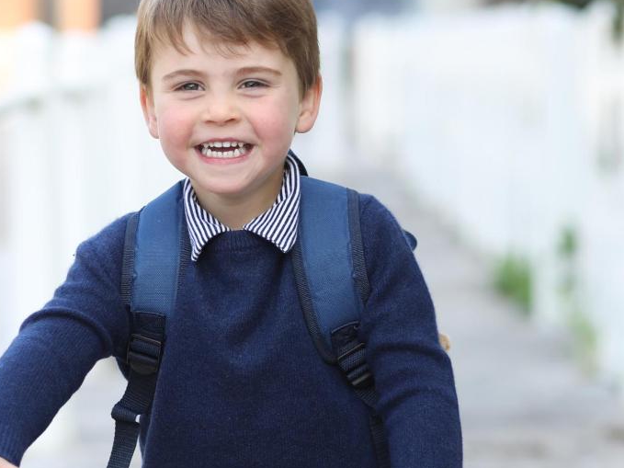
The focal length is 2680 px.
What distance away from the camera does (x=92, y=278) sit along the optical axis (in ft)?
12.1

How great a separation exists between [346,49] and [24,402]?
4481 cm

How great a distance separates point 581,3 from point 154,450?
55.8ft

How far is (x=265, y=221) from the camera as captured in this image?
12.3 feet

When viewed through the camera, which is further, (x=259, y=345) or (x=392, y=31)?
(x=392, y=31)

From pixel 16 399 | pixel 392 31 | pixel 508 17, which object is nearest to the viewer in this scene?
pixel 16 399

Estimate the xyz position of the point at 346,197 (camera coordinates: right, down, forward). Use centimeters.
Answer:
(5, -5, 383)

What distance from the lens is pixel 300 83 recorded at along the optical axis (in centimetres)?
386

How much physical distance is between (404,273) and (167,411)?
0.38 metres

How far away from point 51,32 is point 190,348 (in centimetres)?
682

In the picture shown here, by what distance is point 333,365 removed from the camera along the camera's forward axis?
3717 mm

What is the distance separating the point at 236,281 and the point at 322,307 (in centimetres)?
14

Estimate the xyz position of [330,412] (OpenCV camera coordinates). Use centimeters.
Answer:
(3, 25, 373)

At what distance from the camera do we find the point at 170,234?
3792mm

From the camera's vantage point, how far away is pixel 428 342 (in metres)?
3.71

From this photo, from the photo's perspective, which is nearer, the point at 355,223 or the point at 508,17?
the point at 355,223

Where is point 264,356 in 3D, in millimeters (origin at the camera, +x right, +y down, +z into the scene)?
(-65, 167, 3652)

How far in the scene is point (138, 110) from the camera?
40.3 feet

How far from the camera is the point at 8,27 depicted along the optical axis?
51111 mm

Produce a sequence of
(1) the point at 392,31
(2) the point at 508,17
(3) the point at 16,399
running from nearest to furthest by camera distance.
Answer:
1. (3) the point at 16,399
2. (2) the point at 508,17
3. (1) the point at 392,31

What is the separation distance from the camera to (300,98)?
3.91m

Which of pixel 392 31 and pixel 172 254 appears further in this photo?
pixel 392 31

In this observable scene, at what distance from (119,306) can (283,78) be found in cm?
39
